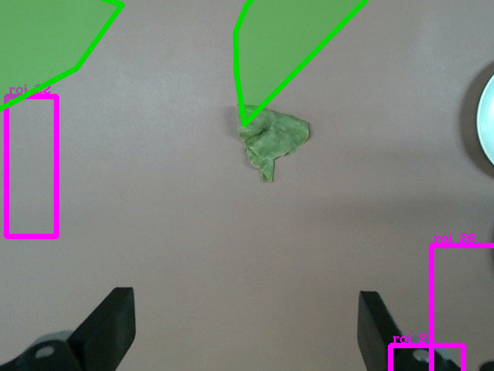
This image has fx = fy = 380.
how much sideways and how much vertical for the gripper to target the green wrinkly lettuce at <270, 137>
right by 0.9 cm and up by 6.9 cm
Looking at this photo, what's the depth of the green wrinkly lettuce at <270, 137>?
56.5 cm
